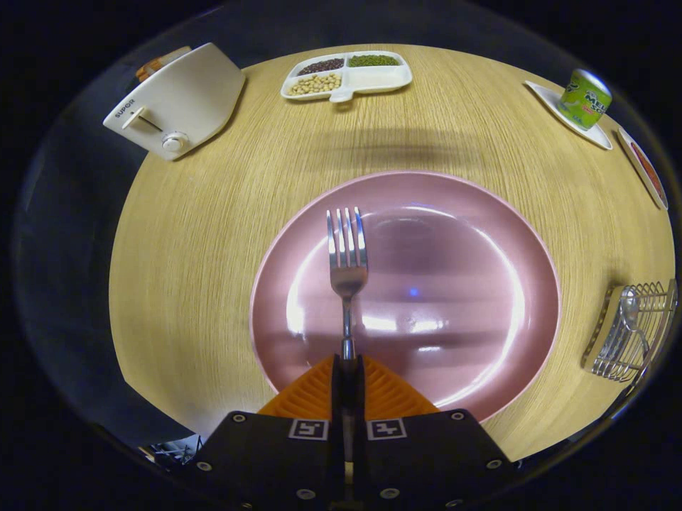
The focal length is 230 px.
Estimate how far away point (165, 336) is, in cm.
20.1
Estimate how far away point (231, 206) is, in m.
0.20
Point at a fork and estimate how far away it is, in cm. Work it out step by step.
Location: (347, 257)
Endpoints: (331, 285), (365, 283)
Size in the image = √((365 − 331)² + (285 − 283)²) = 34 px
Real size ≈ 2.1 cm
Distance from the camera = focal length × real size / size in the image = 230 × 2.1 / 34 = 14.2 cm
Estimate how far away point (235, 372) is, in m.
0.17
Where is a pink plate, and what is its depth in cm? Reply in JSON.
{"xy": [458, 300], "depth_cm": 14.2}
